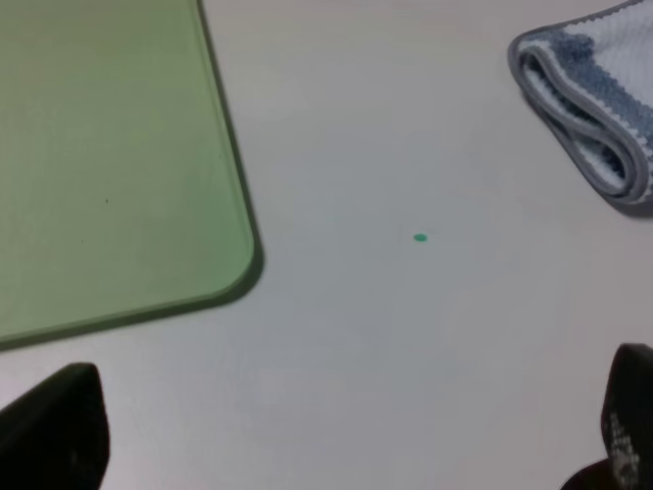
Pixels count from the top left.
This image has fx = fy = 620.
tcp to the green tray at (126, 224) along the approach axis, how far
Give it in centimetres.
Approx. 26.3 centimetres.
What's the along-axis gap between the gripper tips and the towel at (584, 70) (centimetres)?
Estimated 34.6 centimetres.
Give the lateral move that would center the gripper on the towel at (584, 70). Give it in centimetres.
For the towel at (584, 70): 17.4 centimetres to the right.
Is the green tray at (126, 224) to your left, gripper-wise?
yes
